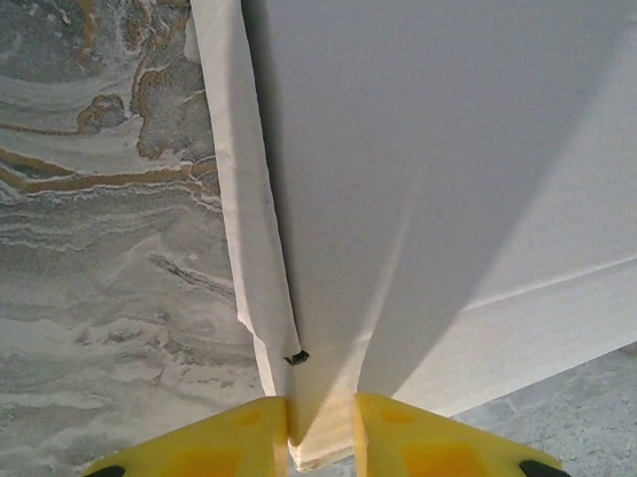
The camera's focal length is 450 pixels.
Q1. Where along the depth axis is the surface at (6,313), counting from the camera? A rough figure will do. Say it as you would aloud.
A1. Nine centimetres

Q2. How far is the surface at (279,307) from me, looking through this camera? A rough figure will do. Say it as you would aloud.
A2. Nine centimetres

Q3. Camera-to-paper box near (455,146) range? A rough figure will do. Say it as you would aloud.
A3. Eleven centimetres

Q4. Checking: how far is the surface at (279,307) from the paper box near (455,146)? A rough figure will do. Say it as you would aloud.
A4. Six centimetres

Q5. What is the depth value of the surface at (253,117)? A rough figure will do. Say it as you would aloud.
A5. Ten centimetres

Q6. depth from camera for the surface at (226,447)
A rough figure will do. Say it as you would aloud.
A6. Seven centimetres

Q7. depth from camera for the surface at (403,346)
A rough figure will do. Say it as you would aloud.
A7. Ten centimetres

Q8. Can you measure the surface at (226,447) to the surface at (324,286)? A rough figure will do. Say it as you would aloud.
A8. Four centimetres

